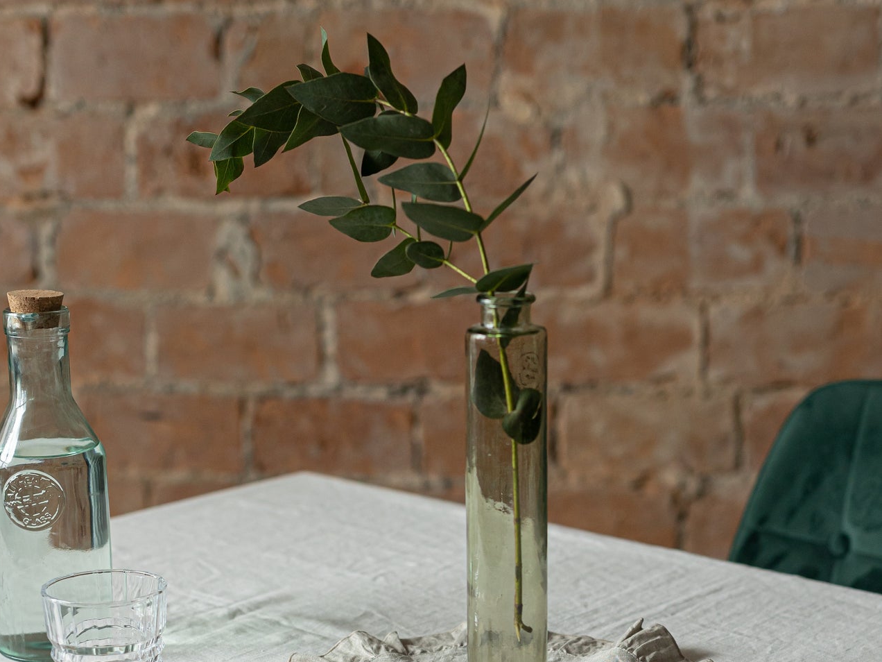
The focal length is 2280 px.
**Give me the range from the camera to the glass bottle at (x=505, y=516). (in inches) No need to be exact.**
approximately 58in

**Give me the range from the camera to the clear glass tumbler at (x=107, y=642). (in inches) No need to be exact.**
approximately 63in

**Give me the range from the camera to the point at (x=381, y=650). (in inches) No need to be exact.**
approximately 64in

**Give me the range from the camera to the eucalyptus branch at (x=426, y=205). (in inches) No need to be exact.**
approximately 55in

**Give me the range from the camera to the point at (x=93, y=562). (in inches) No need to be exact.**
approximately 65in

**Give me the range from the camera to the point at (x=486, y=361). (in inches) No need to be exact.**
approximately 56in

